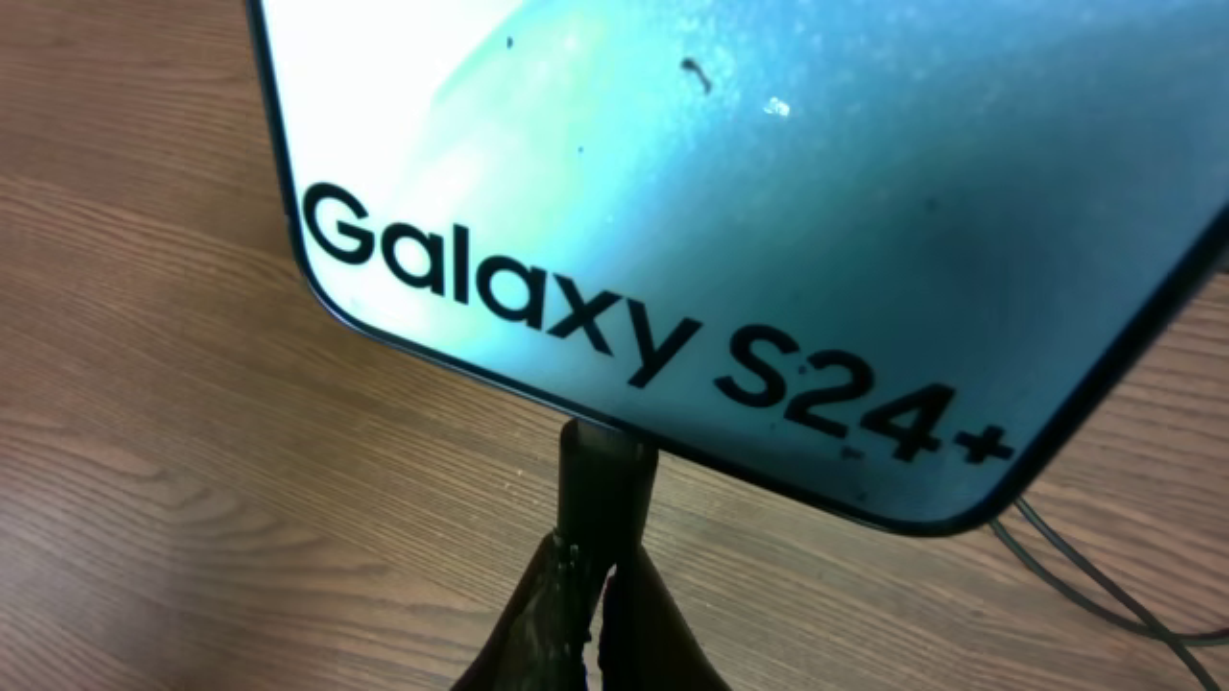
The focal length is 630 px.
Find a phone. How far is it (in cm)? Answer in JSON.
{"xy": [813, 233], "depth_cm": 4.7}
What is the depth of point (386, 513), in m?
0.382
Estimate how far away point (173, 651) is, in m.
0.394
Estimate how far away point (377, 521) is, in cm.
38.3
